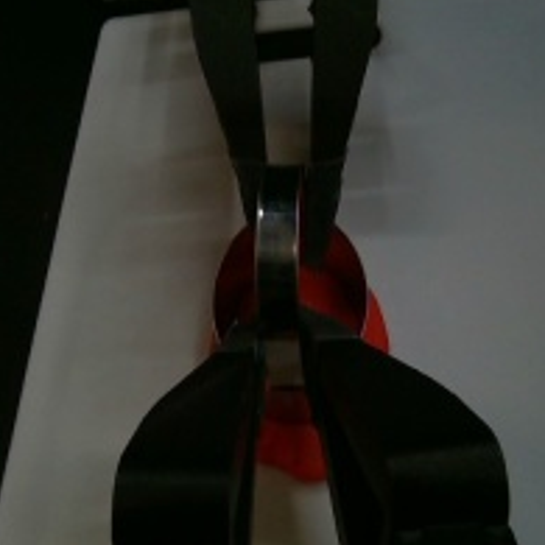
nearer the camera? the spot at pixel (498, 342) or the spot at pixel (208, 143)
the spot at pixel (498, 342)

What's the depth of the spot at pixel (328, 512) in this frame?
approximately 17.3 cm

How do the spot at pixel (442, 311) and the spot at pixel (420, 37) compare, which is closer to the camera?
the spot at pixel (442, 311)

Estimate the distance from the camera to the spot at pixel (62, 244).
approximately 23.1 cm

Report the depth value at the spot at pixel (194, 76).
approximately 26.6 cm

